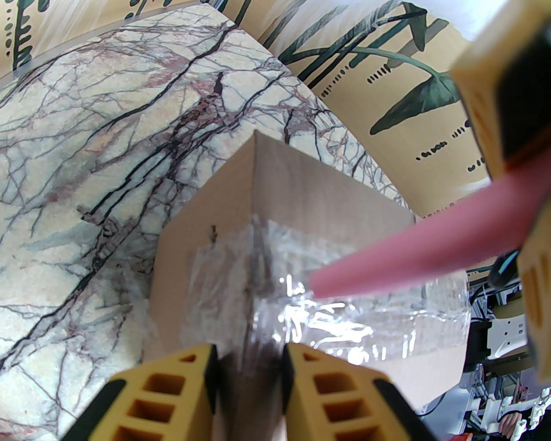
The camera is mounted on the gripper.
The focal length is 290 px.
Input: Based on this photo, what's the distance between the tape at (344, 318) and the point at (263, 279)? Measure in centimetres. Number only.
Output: 4
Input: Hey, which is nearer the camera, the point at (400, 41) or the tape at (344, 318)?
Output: tape at (344, 318)
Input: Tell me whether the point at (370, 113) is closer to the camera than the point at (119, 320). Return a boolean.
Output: false
